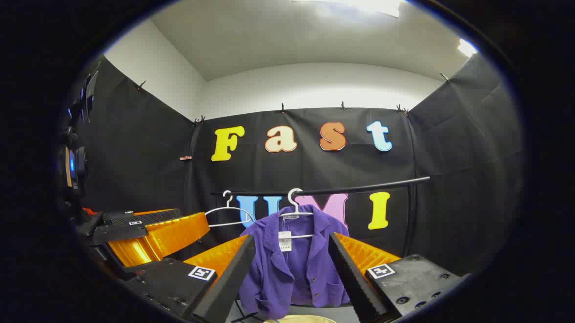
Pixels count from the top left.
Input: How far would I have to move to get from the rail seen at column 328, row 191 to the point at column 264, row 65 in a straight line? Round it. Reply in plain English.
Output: About 97 inches.
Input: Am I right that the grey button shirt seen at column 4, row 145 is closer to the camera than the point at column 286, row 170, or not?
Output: I can't see the grey button shirt here.
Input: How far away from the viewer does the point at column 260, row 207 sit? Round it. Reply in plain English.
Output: The point at column 260, row 207 sits about 38 inches away.
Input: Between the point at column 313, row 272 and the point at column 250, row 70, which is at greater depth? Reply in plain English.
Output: The point at column 250, row 70, I'd say.
